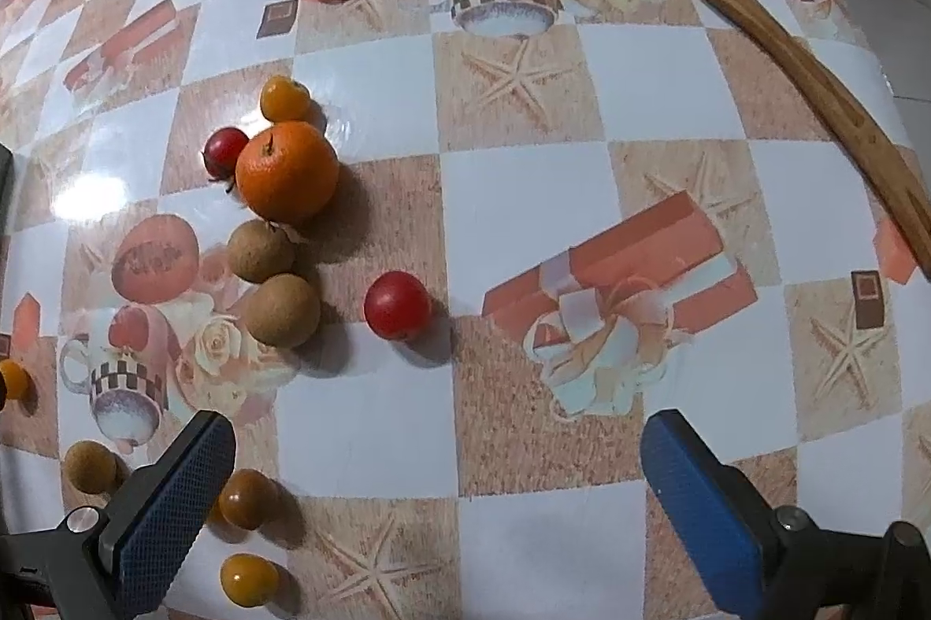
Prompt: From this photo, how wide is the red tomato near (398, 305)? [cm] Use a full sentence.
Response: The physical width of the red tomato near (398, 305) comes out to 2.2 centimetres.

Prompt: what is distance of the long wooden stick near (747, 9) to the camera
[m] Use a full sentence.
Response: Looking through the camera, the long wooden stick near (747, 9) is about 0.171 metres away.

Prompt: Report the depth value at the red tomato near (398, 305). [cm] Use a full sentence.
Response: In this image, the depth of the red tomato near (398, 305) is roughly 15.2 centimetres.

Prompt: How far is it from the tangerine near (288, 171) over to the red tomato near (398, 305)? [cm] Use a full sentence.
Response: The straight-line distance between the tangerine near (288, 171) and the red tomato near (398, 305) is 6.0 centimetres.

